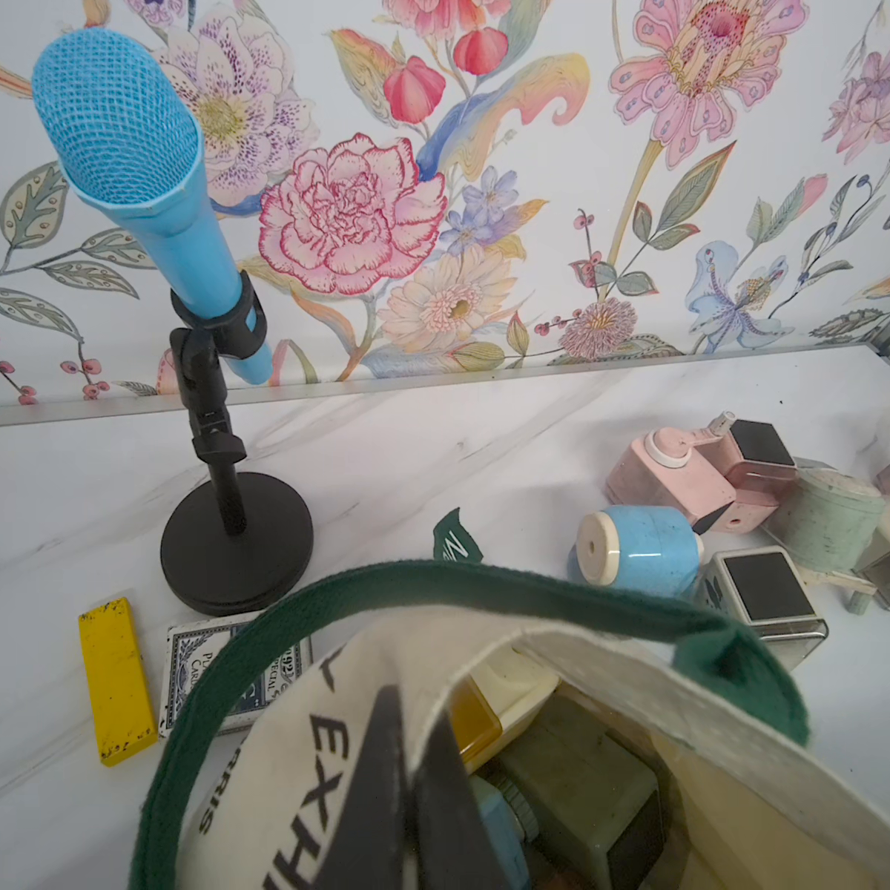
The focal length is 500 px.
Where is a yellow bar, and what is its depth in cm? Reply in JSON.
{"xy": [124, 724], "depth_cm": 29.7}
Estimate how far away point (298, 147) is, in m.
0.362
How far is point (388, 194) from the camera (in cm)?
40.0
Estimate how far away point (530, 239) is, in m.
0.460
